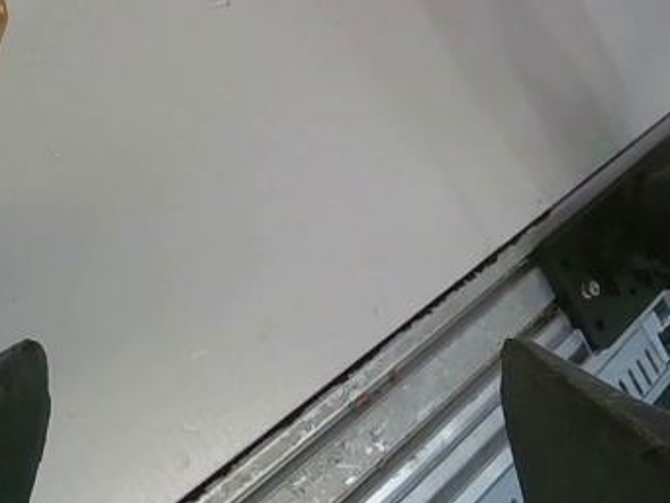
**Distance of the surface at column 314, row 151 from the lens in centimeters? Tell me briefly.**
37.1 centimeters, roughly.

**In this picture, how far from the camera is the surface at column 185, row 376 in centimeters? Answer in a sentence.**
The depth is 30.7 centimeters.

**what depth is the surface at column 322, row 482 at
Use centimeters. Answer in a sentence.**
The camera is 33.0 centimeters from the surface at column 322, row 482.

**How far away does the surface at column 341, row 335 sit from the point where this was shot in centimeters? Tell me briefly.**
35.5 centimeters, roughly.

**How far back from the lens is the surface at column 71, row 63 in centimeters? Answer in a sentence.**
The camera is 31.2 centimeters from the surface at column 71, row 63.

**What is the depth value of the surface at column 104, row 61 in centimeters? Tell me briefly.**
32.1 centimeters, roughly.

